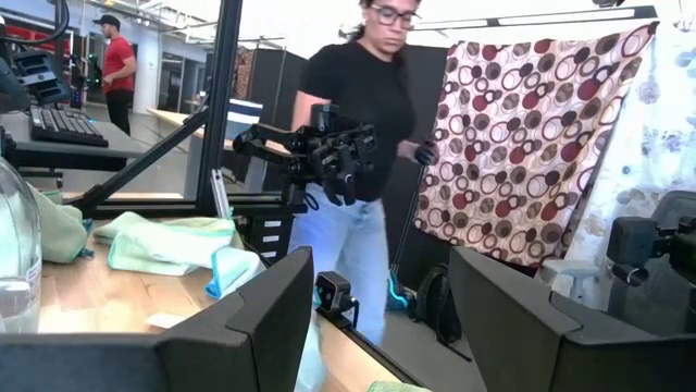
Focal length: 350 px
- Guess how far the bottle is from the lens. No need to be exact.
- Approximately 24 cm
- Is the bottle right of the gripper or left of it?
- Left
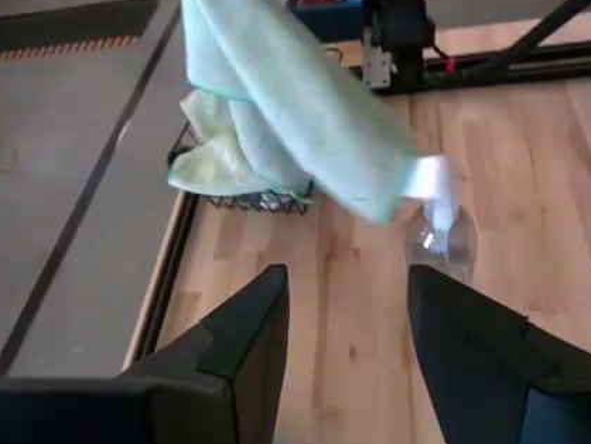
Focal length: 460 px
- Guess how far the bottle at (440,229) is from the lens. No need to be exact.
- Approximately 43 cm
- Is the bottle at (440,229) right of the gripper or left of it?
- Right
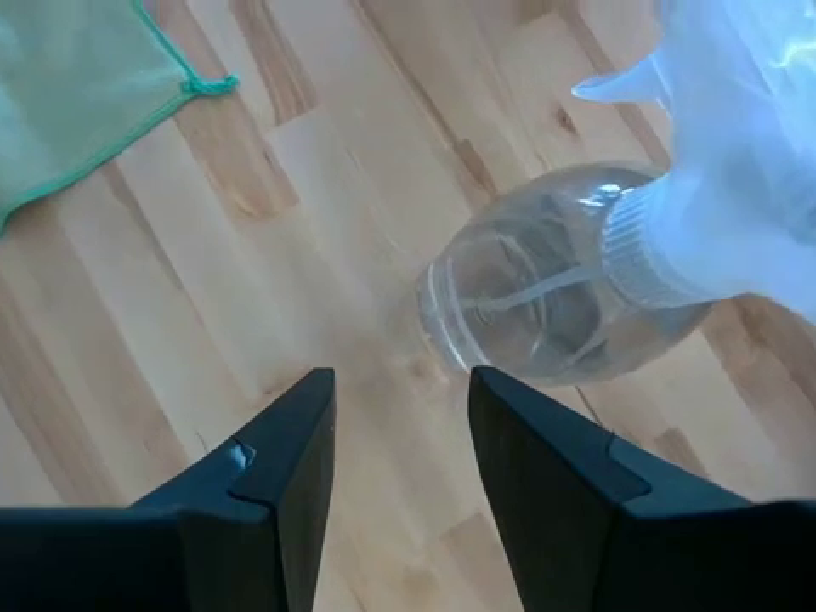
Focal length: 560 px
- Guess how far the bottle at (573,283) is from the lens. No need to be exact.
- Approximately 15 cm
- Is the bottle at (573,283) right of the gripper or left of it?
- Right
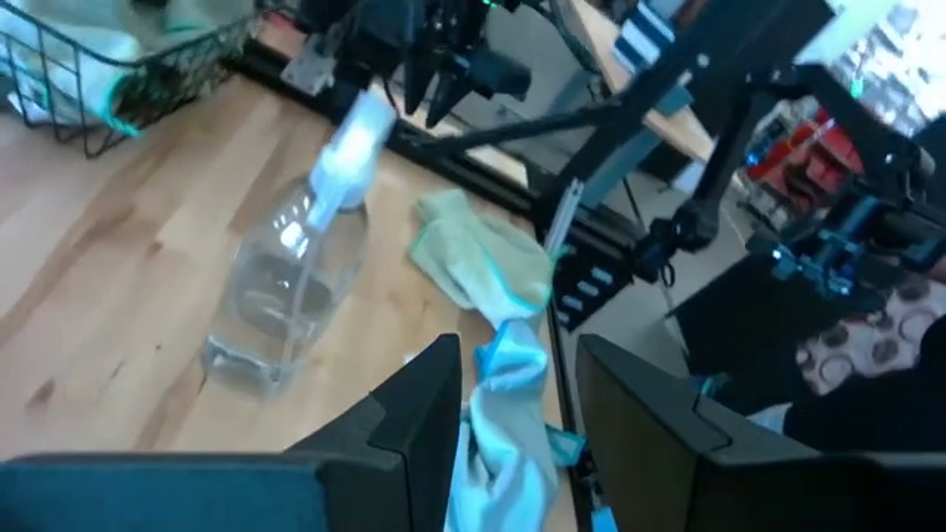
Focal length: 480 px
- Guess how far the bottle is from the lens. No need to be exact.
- Approximately 28 cm
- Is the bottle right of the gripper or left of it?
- Left
